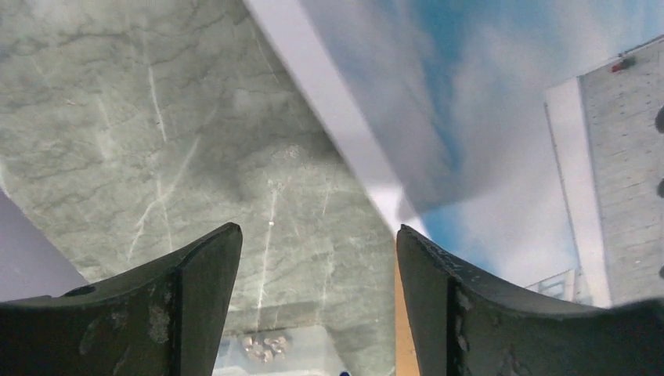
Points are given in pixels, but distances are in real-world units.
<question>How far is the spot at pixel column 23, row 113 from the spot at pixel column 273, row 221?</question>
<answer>4.5in</answer>
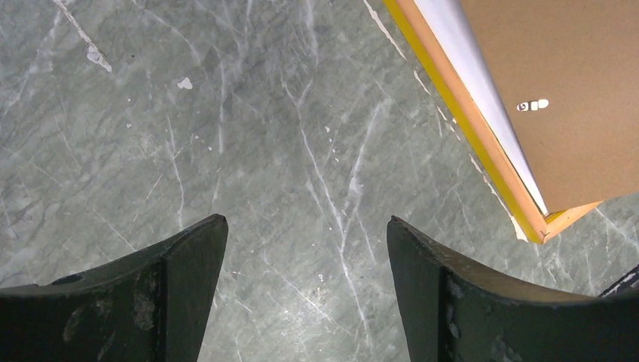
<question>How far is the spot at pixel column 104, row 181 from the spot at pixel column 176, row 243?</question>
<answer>9.6in</answer>
